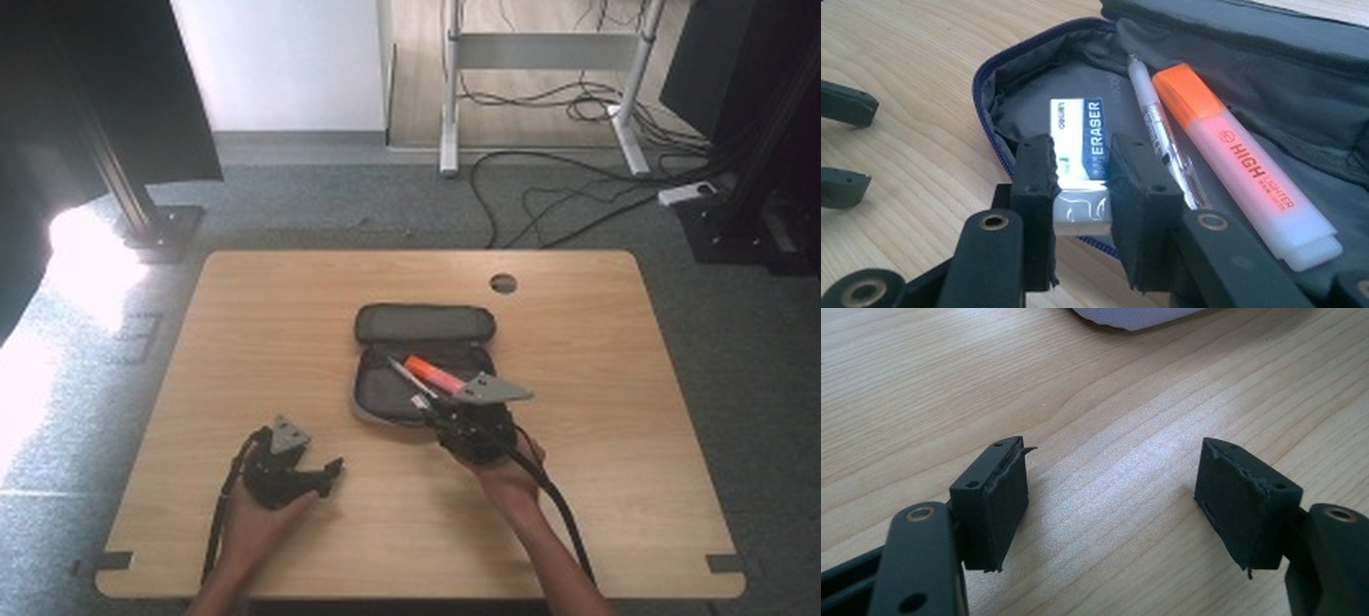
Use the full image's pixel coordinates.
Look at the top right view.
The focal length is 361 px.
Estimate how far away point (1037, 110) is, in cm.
22.2
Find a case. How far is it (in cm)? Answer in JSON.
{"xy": [1262, 51], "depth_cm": 19.6}
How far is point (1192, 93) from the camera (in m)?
0.196
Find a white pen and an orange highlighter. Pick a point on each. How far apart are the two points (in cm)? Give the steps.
White pen: at (1154, 120), depth ≈ 19.1 cm
Orange highlighter: at (1233, 151), depth ≈ 17.2 cm
Difference in the image plane ≈ 3.7 cm
Depth difference = 19.1 - 17.2 = 1.9 cm
Total distance = sqrt(difference in the image plane^2 + depth difference^2) = sqrt(3.7^2 + 1.9^2) = 4.2 cm
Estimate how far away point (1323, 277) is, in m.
0.142
